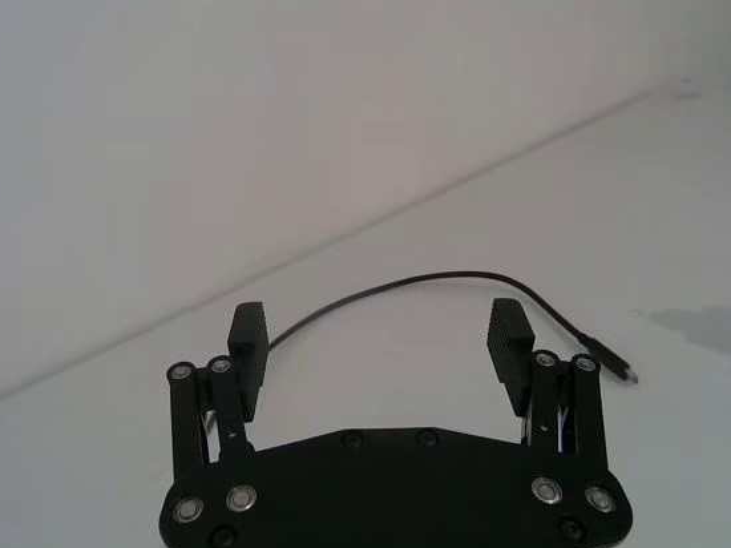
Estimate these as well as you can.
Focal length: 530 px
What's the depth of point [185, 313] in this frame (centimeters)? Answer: I'd say 46.1 cm.
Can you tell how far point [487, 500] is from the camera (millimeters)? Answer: 100 mm, roughly.
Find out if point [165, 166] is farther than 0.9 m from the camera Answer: No.
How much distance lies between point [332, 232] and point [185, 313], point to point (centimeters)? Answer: Looks like 15.6 cm.
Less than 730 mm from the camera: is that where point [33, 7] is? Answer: Yes.
